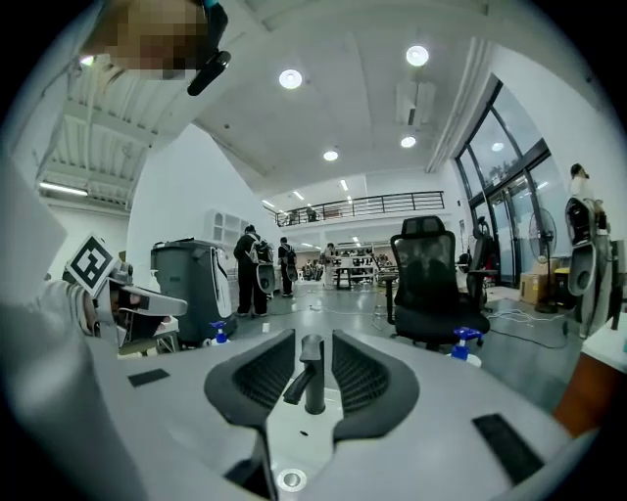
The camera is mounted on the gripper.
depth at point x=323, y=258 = 15.7 ft
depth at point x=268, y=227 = 13.6 ft
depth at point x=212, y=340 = 3.8 ft
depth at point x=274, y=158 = 17.7 ft
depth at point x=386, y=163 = 17.0 ft
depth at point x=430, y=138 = 11.8 ft
